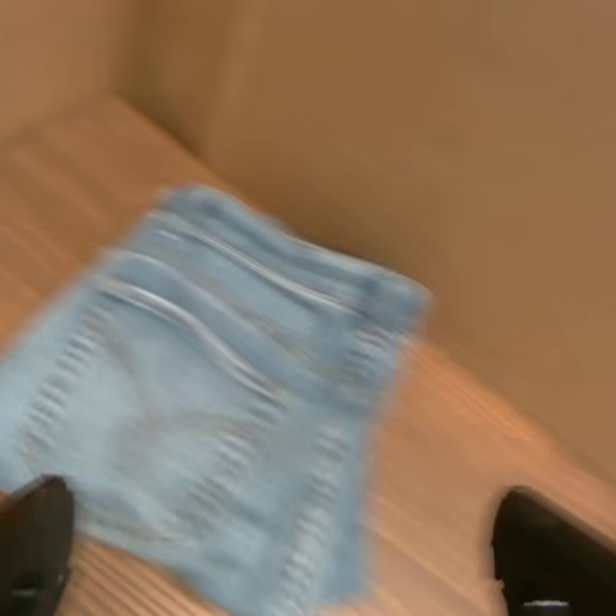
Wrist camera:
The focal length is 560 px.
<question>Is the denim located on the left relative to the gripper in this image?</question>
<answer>Yes</answer>
